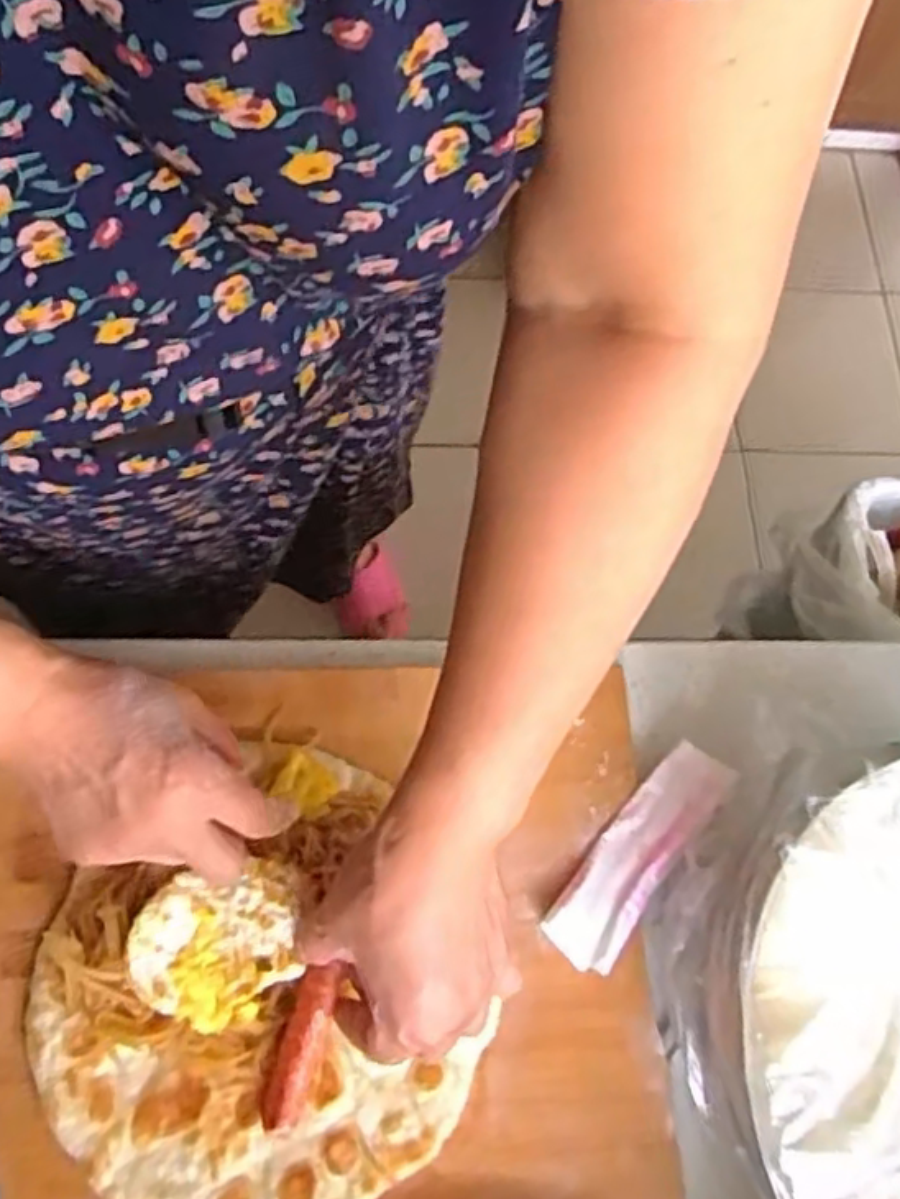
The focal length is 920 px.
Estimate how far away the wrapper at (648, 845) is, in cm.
48.8
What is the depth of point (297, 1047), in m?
0.425
